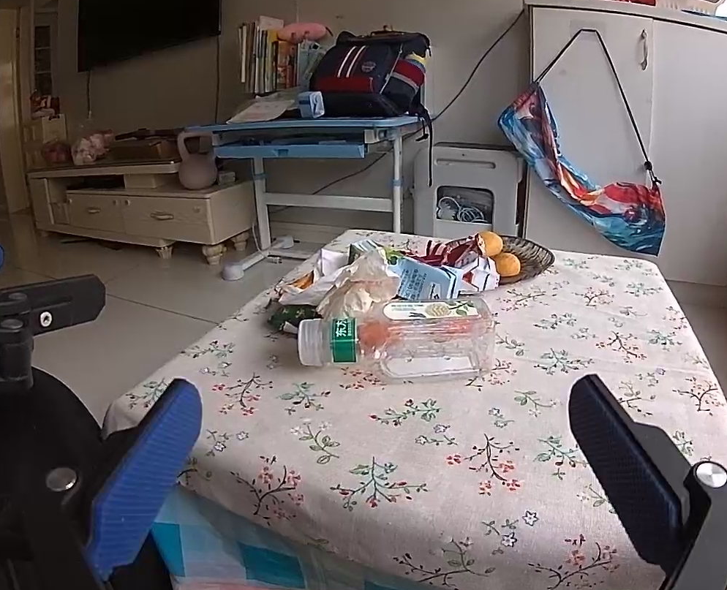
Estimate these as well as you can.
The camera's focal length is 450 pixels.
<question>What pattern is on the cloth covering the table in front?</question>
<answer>Sprigs of small flowers and leaves</answer>
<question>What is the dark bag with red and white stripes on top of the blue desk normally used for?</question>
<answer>Carrying books and school things</answer>
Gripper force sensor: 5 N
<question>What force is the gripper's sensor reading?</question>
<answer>5 N</answer>
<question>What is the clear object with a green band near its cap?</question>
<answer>It is an empty-looking plastic drink bottle lying on its side.</answer>
<question>Distance from camera to the spot at pixel (575, 86) minus distance to the blue-and-white carton near (429, 280): what is it?</question>
<answer>approx. 70.7 cm</answer>
